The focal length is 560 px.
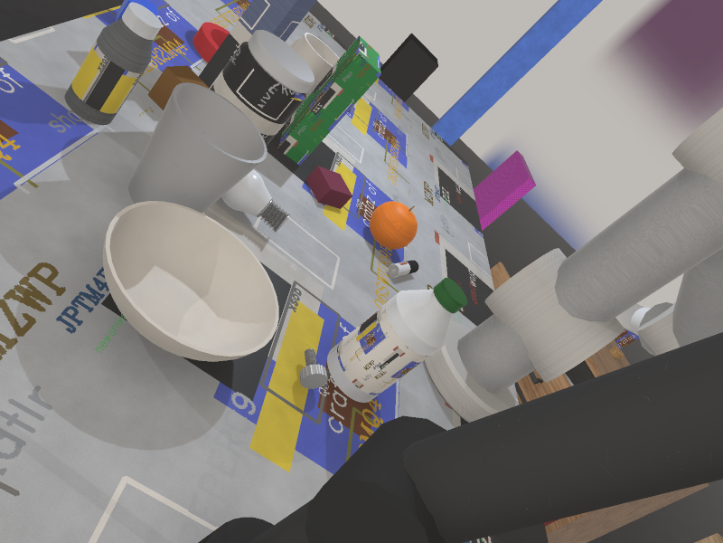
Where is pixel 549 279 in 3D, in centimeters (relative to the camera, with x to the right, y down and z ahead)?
(20.2, 0.8, 60.7)

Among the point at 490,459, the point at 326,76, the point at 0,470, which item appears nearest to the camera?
the point at 490,459

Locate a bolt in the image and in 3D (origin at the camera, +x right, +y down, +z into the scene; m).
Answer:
(313,372), at (-0.042, 0.087, 0.486)

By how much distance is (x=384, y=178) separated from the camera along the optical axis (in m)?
0.998

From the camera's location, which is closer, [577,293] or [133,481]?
[133,481]

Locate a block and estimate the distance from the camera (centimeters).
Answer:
(329, 187), 74.2 centimeters

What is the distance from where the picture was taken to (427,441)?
0.826ft

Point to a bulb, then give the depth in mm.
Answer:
[255,200], 579 mm

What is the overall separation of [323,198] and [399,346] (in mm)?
312

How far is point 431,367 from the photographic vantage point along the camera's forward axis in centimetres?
66.0

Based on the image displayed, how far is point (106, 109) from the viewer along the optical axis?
52.1cm

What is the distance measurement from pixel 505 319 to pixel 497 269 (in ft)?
2.511

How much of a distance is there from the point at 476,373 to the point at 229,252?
329mm

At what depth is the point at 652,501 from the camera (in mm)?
1322

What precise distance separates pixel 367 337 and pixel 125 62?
12.67 inches

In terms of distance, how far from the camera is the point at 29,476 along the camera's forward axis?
30.0 centimetres

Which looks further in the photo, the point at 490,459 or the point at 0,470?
the point at 0,470

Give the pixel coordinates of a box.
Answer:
[330, 100]

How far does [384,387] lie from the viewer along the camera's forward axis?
532 millimetres

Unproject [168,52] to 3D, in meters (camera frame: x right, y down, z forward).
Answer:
(-0.248, -0.282, 0.725)

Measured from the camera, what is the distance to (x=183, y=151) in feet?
1.476
